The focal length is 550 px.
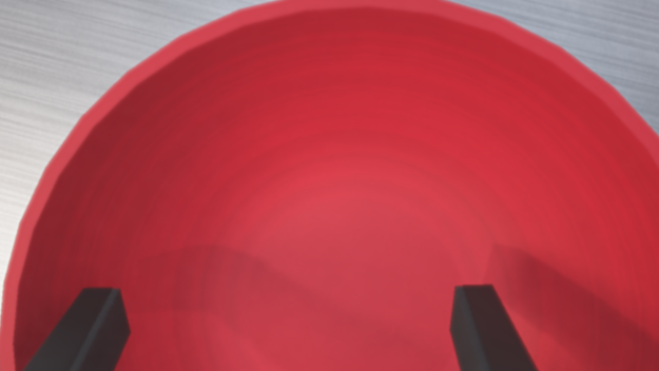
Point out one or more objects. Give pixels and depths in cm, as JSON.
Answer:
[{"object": "bowl", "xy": [350, 200], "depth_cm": 14.0}]

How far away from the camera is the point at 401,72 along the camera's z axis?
0.12 meters

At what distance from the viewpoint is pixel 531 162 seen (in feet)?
0.40

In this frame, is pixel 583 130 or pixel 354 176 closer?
pixel 583 130

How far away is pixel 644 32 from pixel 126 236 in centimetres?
13.5

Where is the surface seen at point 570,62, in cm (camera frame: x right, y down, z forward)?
(4.3, -2.2, 9.9)

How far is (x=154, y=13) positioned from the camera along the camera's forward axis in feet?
0.47

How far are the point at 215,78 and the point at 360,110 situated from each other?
34 mm

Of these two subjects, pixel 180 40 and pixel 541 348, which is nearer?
pixel 180 40

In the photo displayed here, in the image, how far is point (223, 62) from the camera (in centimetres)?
11.0

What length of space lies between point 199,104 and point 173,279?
1.82 inches

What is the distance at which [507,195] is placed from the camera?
0.13m

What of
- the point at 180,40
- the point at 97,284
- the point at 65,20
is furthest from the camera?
the point at 65,20

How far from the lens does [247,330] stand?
143mm

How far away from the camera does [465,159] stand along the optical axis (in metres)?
0.13

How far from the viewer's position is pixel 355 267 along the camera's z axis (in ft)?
0.46

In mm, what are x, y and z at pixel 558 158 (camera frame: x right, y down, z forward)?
(49, -6, 118)

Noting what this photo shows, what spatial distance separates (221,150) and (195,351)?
0.05 m
